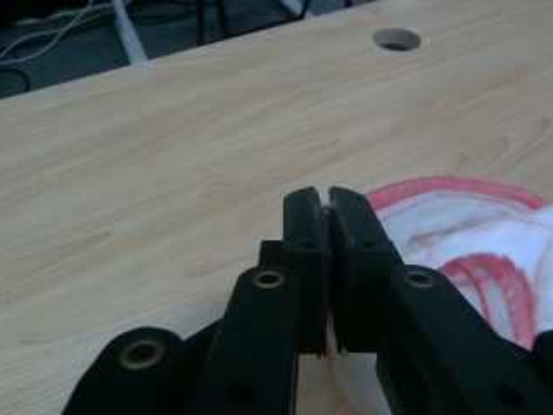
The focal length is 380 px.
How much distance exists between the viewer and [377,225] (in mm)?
87

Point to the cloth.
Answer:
(527, 251)

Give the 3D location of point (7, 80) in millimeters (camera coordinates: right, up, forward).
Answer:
(-1013, 480, 1435)

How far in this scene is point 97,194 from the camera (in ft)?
0.88

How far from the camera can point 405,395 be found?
0.07 metres

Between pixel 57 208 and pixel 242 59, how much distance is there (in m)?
0.22

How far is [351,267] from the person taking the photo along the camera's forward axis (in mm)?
78

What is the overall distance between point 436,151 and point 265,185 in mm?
133

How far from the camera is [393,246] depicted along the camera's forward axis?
0.08 metres

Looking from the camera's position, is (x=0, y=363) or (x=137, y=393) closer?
(x=137, y=393)

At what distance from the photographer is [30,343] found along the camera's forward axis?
20.2cm

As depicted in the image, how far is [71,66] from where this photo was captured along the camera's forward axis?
148.5cm

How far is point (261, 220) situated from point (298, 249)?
16.8 centimetres

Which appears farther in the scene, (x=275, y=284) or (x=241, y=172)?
(x=241, y=172)

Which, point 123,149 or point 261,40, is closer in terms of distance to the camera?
point 123,149

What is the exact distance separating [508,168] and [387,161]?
0.09 metres

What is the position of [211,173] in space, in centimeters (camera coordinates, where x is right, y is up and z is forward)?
(-4.7, 2.5, 27.5)

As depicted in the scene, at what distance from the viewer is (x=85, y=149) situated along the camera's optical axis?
29.7 cm
